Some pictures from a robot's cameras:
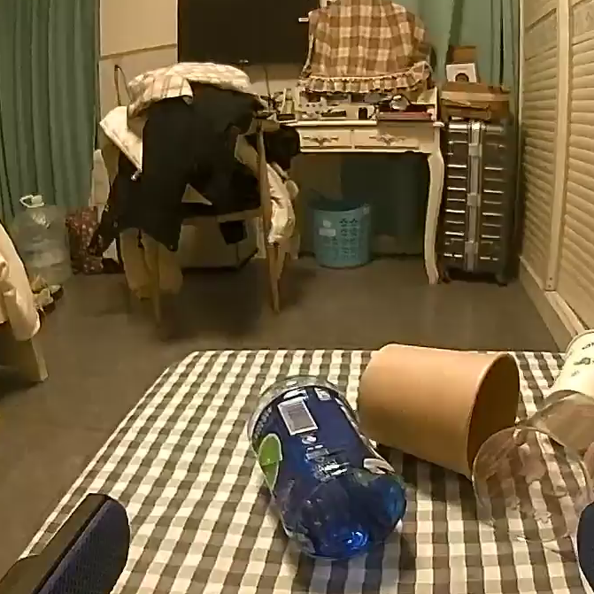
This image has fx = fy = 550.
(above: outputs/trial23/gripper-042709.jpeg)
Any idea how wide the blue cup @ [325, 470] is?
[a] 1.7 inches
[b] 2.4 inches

b

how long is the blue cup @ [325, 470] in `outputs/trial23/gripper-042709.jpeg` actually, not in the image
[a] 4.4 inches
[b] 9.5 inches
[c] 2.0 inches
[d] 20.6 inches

a

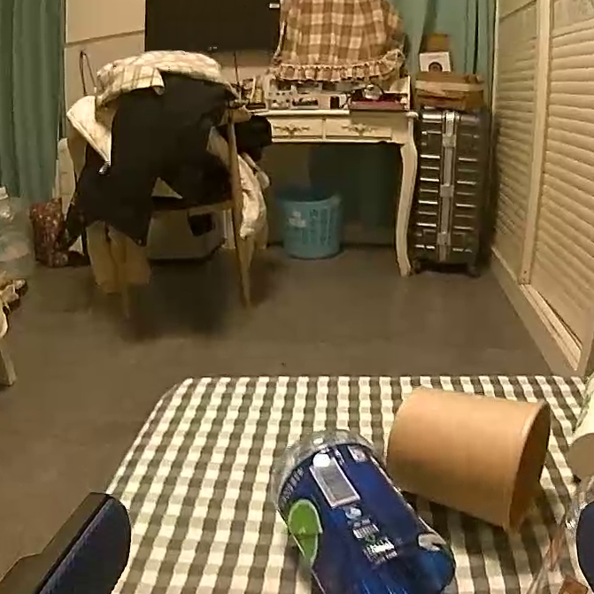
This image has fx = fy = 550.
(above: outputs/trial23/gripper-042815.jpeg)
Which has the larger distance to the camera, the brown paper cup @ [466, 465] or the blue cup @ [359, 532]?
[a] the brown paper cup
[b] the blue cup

a

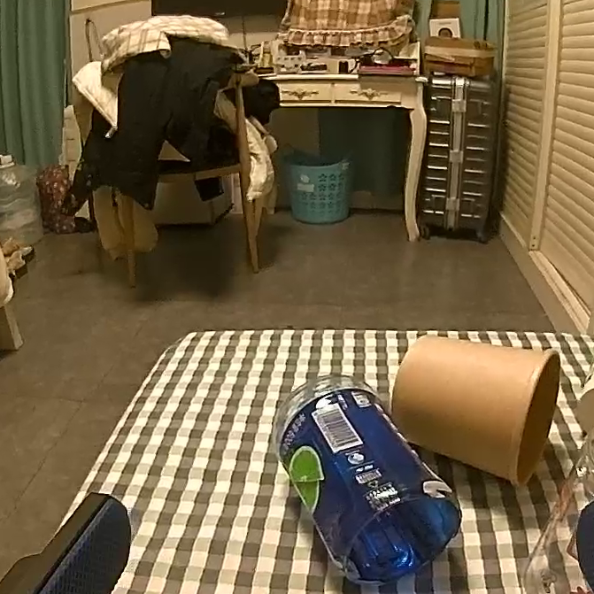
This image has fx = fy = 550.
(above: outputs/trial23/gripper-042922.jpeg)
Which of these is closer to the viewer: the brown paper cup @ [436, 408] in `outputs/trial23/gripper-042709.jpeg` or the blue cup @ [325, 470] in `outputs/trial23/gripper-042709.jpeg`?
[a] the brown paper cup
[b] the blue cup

b

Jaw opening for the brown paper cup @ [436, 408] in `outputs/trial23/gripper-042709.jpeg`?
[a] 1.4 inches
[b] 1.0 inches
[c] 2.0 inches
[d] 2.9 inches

d

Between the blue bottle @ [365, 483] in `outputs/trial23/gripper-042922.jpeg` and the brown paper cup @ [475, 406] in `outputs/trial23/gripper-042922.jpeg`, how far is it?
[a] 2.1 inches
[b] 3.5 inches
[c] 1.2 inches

b

